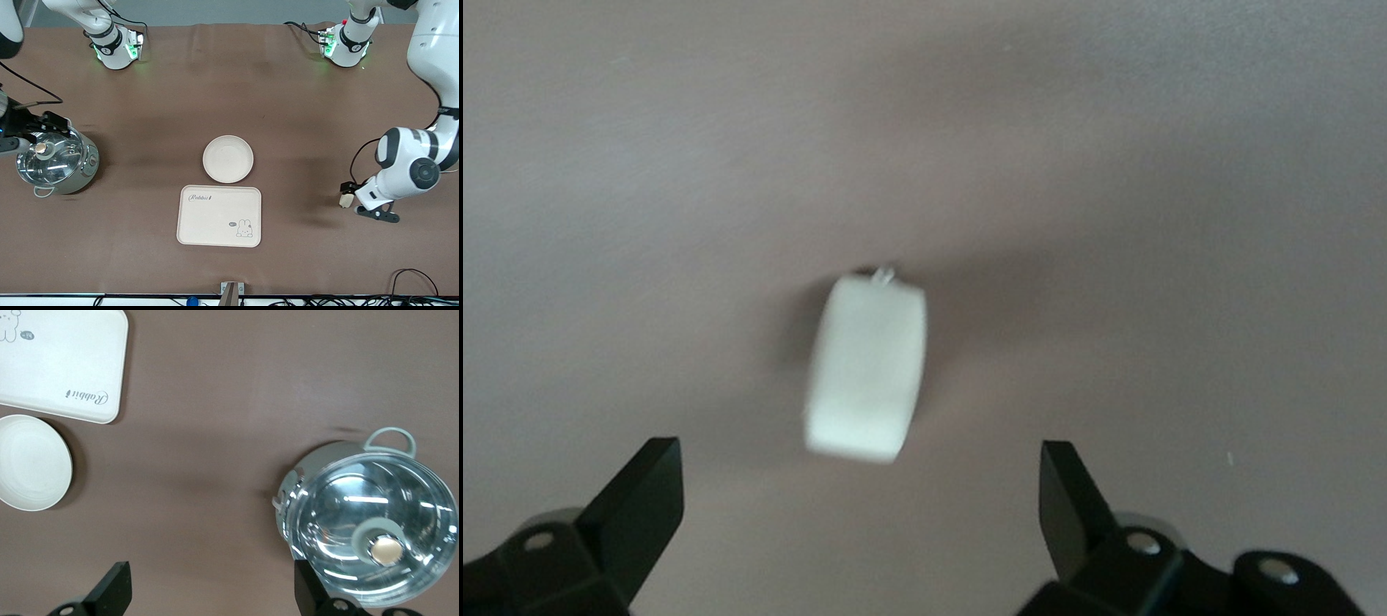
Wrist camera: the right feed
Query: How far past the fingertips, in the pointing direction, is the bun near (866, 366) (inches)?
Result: 1.8in
